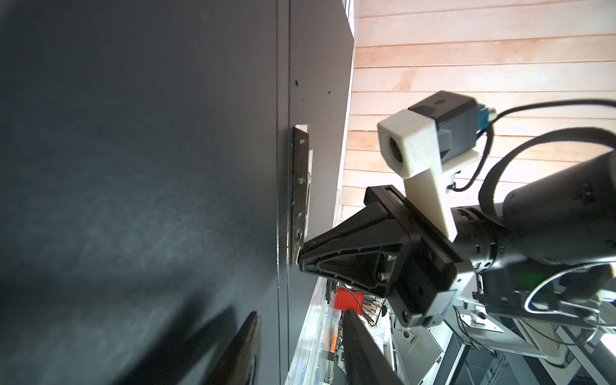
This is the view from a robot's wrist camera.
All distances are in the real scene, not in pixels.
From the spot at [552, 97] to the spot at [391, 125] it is 86.7 centimetres.
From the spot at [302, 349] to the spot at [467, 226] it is 22.6 centimetres.
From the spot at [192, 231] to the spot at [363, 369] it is 6.3 centimetres.
